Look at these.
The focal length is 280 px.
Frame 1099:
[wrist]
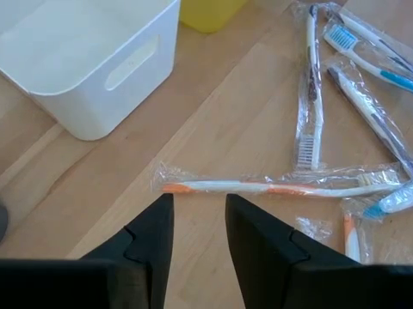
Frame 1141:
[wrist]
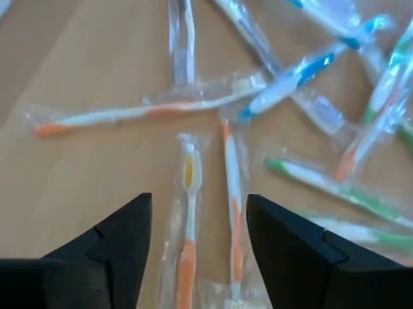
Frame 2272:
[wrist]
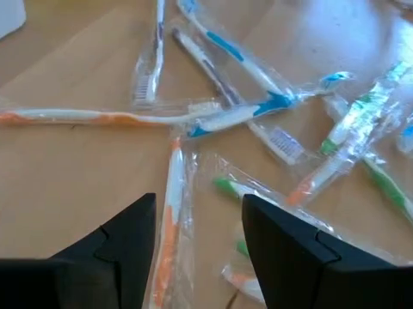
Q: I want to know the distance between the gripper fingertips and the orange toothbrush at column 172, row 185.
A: 8.8 centimeters
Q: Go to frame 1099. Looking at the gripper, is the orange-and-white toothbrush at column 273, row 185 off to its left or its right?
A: Right
